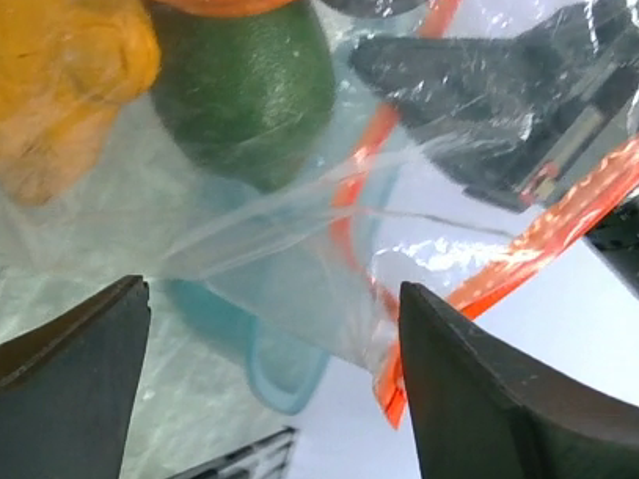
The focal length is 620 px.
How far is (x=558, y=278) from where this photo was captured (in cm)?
82.3

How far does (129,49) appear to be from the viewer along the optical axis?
0.14 meters

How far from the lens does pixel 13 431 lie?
0.08 metres

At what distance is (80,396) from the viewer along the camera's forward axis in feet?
0.34

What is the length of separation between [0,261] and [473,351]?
0.717ft

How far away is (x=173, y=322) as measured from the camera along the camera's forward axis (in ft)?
1.37

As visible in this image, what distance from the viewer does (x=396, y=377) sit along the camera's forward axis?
152 millimetres

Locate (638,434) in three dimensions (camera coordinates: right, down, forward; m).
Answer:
(0.033, 0.020, 0.065)

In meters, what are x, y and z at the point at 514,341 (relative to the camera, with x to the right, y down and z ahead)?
(0.257, 0.134, 0.824)

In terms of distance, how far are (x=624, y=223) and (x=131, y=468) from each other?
34.4 cm

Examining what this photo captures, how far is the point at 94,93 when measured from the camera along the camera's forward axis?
0.470 ft

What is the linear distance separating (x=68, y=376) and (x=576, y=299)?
0.81 metres

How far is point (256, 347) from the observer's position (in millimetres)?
350

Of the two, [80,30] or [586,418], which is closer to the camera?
[586,418]

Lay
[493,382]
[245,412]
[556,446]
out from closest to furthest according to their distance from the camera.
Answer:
[556,446], [493,382], [245,412]

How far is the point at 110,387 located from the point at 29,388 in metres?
0.04

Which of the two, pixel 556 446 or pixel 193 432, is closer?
pixel 556 446

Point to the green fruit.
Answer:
(245, 90)
